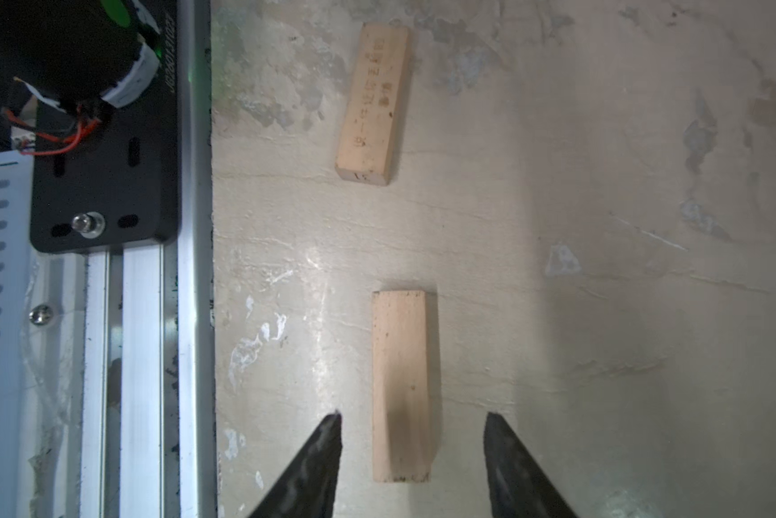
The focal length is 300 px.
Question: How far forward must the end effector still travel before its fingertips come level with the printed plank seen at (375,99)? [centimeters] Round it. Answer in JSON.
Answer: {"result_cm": 11}

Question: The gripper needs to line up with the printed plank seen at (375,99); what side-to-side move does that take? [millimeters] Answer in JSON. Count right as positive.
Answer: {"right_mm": -17}

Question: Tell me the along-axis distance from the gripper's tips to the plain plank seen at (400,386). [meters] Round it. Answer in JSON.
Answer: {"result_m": 0.03}

